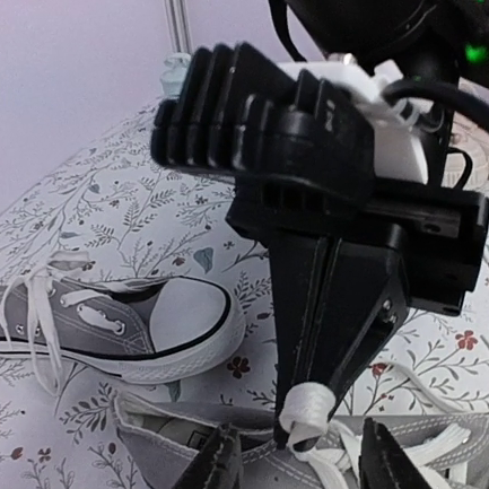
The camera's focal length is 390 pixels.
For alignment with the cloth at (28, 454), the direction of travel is left.
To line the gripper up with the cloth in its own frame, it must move 13.3 cm down.
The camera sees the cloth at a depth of 19.8 cm.
